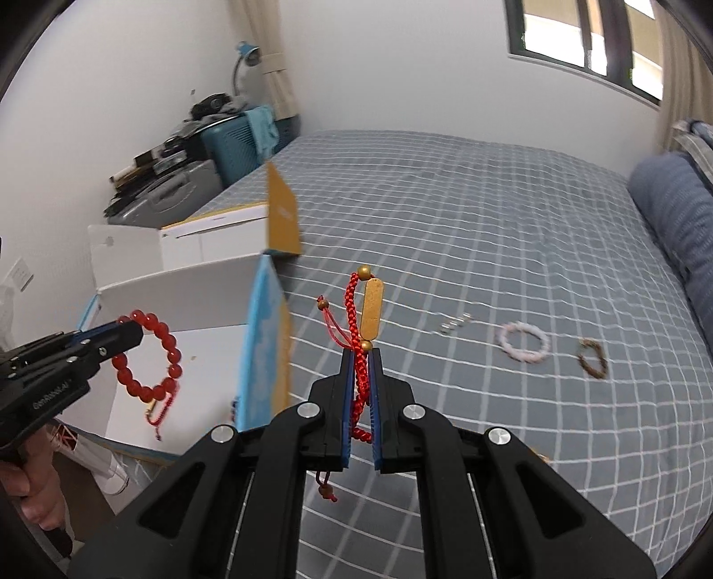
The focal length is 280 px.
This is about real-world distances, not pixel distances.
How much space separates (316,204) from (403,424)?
69.8 centimetres

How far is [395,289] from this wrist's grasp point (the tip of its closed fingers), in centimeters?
30.3

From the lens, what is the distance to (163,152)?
30.41 inches

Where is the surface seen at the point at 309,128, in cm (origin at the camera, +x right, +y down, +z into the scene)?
(-27.6, -80.6, 118.5)

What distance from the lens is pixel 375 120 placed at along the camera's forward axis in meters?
1.044

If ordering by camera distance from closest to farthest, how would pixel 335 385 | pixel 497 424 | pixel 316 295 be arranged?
pixel 335 385 → pixel 497 424 → pixel 316 295

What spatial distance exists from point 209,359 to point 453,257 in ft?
1.447

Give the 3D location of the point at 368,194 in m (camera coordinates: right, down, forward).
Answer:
(0.011, -0.261, 0.719)

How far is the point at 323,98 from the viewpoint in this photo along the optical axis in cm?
104.5

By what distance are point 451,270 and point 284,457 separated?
1.444 feet

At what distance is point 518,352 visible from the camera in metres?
0.306

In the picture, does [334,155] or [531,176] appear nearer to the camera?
[531,176]

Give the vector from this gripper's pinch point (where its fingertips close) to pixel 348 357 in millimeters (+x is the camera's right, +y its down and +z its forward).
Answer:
(-8, -8, -17)

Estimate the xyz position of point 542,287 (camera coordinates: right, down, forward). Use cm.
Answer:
(30.7, -0.5, 40.3)

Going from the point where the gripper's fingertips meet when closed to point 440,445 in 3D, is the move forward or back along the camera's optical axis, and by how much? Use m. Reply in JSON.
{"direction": "back", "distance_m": 0.070}

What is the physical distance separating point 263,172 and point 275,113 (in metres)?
0.344

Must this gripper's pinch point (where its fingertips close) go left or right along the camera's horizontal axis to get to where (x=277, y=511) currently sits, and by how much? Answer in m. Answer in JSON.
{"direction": "left", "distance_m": 0.018}

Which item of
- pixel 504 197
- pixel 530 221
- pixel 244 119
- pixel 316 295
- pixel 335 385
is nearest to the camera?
pixel 335 385

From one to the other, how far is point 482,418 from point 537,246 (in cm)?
40.6

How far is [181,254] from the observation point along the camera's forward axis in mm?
514

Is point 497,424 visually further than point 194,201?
No

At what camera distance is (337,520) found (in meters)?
0.193

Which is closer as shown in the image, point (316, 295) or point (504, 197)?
point (316, 295)

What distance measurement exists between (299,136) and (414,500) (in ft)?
4.836

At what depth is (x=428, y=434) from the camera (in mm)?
63

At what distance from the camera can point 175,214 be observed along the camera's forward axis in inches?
30.15

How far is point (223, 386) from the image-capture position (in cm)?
31.0
